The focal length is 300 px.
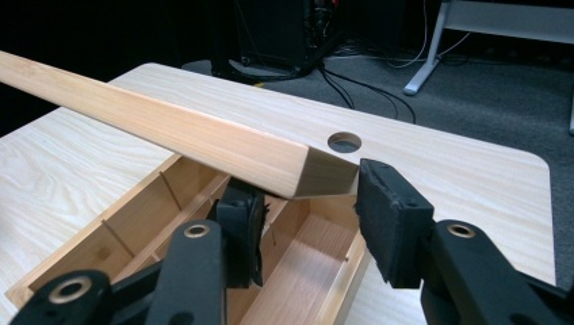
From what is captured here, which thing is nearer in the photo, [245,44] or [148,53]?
[148,53]

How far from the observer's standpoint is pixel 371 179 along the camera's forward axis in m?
0.09

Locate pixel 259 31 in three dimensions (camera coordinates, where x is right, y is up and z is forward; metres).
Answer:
(-0.158, 0.755, 1.700)

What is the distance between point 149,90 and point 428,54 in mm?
1630

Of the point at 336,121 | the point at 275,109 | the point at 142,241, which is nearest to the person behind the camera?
the point at 142,241

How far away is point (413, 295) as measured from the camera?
270 millimetres

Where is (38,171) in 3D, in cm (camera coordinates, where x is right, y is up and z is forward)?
(-37.5, -1.4, 44.2)

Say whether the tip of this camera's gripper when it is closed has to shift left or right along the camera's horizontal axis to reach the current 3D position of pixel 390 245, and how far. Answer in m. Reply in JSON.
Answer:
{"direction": "right", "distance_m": 0.018}

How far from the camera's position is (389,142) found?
42.4cm

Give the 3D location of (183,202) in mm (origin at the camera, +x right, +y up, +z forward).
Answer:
(-122, -48, 348)

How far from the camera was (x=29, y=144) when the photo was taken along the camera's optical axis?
0.49 metres

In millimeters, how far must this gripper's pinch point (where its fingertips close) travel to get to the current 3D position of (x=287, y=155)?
39

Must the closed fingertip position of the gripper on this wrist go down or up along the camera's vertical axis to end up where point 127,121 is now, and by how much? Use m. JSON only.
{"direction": "up", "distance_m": 0.020}

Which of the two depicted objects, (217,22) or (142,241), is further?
(217,22)

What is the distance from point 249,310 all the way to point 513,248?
10.58 inches

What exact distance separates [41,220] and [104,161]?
110mm

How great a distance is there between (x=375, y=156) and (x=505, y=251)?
17.9cm

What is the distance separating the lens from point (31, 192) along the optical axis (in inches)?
16.11

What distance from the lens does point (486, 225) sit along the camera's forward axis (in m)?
0.32

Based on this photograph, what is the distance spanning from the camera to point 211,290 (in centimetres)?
5.1

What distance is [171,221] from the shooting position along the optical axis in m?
0.34

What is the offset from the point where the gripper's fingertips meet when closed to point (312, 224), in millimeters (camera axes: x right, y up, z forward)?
(20, -62, 215)

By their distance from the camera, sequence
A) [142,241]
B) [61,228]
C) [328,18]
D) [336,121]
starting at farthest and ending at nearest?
1. [328,18]
2. [336,121]
3. [61,228]
4. [142,241]

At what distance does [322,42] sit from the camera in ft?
6.22

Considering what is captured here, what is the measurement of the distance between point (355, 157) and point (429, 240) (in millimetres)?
343

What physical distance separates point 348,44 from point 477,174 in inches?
75.45

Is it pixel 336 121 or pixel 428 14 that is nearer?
pixel 336 121
